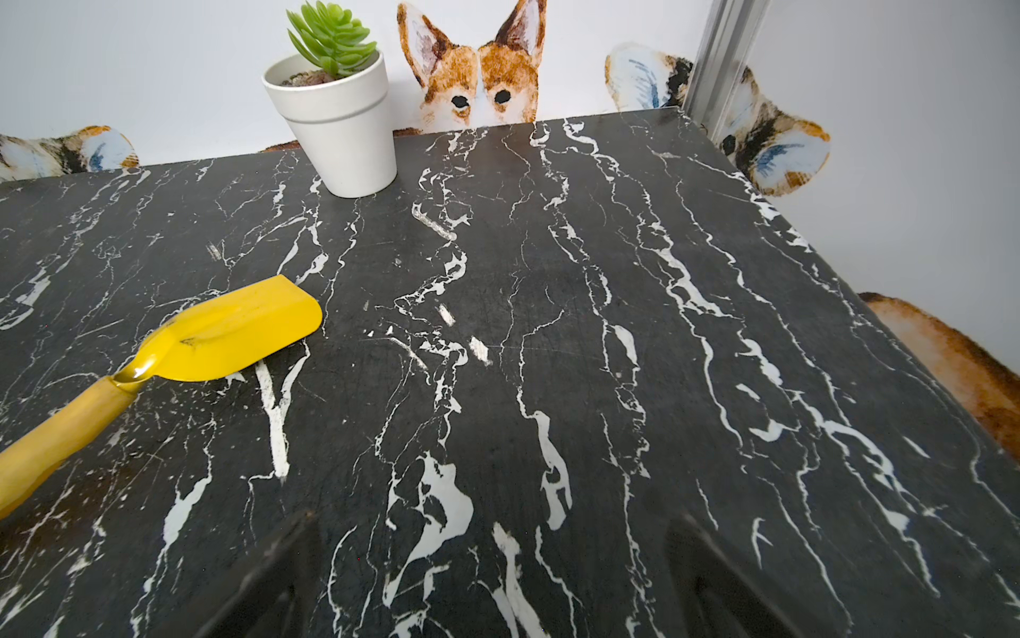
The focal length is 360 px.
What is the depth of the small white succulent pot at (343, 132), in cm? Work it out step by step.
True size: about 7.7 cm
Edge pixels: (292, 131), (393, 116)
Size in pixels = sqrt((393 - 292)^2 + (131 - 116)^2) = 102 px
Distance = focal length * true size / size in pixels = 360 * 7.7 / 102 = 27.2 cm
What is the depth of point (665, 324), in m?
0.215
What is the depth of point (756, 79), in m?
0.344
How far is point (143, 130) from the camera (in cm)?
38.3
